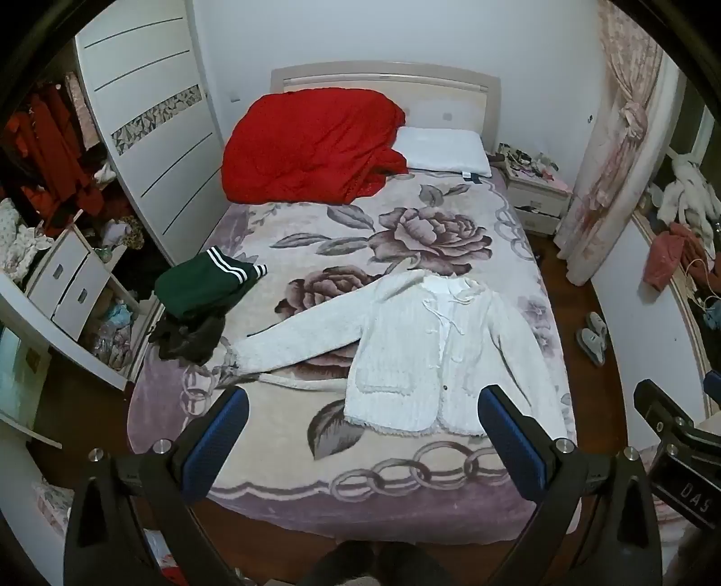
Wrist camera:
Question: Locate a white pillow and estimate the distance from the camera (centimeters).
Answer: (442, 149), 124.9 cm

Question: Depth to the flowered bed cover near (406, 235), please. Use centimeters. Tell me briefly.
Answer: It's 99.9 cm away.

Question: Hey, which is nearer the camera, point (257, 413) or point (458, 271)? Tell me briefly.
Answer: Point (257, 413) is closer to the camera.

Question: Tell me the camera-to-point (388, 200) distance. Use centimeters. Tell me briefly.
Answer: Its depth is about 111.6 cm.

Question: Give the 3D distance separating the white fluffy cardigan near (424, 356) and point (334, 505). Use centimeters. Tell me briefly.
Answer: Close to 44.0 cm.

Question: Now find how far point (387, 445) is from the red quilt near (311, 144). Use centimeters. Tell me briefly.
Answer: Approximately 117.3 cm.

